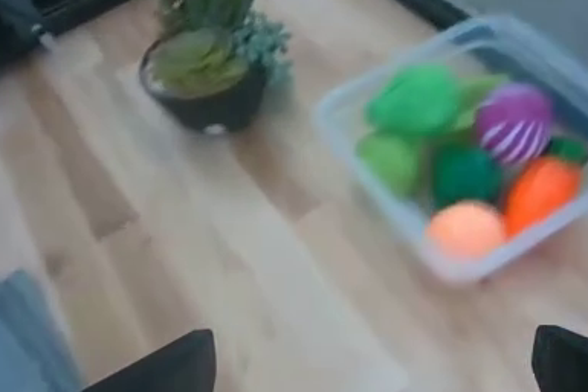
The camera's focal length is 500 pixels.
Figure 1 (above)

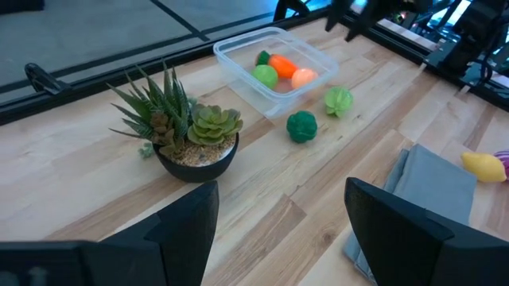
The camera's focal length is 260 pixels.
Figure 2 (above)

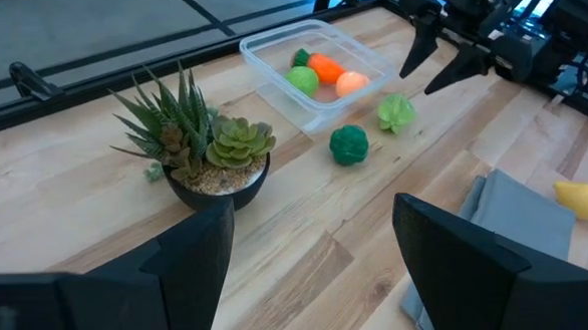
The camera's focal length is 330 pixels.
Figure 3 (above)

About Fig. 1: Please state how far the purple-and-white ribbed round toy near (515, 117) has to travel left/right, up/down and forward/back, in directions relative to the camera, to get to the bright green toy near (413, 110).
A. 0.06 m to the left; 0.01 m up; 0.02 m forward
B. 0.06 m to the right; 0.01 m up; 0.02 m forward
A.
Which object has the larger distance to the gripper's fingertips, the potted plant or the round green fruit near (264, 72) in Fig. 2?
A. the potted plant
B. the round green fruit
B.
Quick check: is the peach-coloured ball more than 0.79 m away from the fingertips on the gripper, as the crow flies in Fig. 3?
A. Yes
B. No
B.
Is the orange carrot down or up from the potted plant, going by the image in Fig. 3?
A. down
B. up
B.
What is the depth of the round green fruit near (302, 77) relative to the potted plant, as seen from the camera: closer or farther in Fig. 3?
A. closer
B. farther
B.
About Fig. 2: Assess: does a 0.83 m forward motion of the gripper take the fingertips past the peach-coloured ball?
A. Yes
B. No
A.
